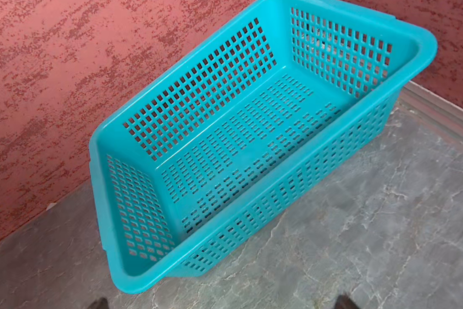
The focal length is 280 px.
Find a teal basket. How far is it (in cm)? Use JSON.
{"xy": [270, 104], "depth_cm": 44.2}
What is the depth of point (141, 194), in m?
0.390
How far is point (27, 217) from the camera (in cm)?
58.1
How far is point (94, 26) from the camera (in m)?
0.422
